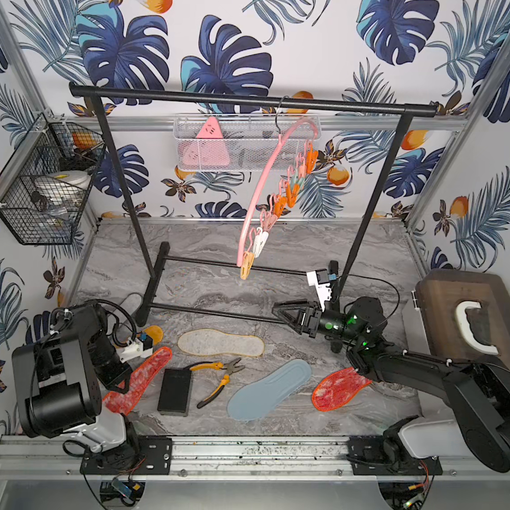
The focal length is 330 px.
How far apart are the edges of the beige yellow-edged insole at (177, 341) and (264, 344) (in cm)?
24.5
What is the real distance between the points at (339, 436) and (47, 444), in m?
0.693
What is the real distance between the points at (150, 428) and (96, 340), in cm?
26.7
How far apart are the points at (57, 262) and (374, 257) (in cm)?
104.9
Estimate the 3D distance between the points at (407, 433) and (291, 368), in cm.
31.3
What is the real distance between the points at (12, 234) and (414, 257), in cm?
121.5
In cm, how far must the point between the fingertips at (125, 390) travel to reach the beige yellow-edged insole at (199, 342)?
22.1
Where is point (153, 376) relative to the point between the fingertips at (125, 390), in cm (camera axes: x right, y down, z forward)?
6.3, -2.3, 3.3
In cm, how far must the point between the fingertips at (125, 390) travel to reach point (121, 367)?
10.3
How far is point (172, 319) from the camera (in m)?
0.982
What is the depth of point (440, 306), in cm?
78.5
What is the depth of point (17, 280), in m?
0.852
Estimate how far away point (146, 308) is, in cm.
98.7
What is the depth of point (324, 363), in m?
0.903
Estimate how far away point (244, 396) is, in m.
0.848
